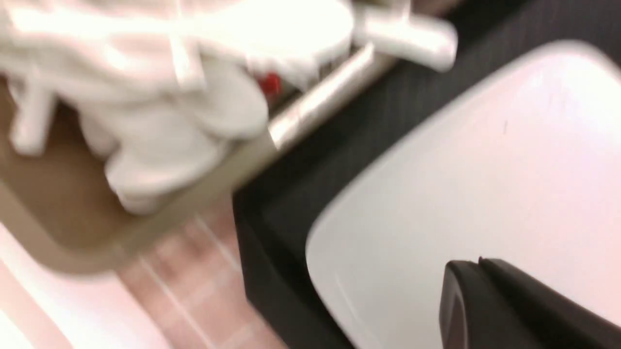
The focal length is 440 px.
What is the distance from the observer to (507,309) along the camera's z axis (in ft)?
0.313

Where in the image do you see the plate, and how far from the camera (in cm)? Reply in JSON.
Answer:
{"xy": [484, 170], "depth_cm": 28.3}

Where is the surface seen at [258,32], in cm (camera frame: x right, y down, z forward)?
(-2.6, -7.3, 21.5)

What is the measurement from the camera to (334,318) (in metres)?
0.277

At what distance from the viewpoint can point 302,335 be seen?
273 millimetres

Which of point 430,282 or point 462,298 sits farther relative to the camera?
point 430,282

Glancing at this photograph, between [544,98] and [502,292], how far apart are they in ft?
0.736

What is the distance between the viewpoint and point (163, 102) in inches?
9.49

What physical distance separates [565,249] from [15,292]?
1.169 feet

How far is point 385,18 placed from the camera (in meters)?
0.211

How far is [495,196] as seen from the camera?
0.928 ft

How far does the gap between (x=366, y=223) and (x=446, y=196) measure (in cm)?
5.5

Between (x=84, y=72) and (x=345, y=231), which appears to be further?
(x=345, y=231)

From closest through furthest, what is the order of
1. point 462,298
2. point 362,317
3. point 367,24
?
1. point 462,298
2. point 367,24
3. point 362,317

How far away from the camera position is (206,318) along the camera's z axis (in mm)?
287

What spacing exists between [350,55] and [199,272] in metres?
0.170

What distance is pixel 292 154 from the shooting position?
28.6cm

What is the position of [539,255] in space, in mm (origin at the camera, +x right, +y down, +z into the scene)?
(145, 49, 282)
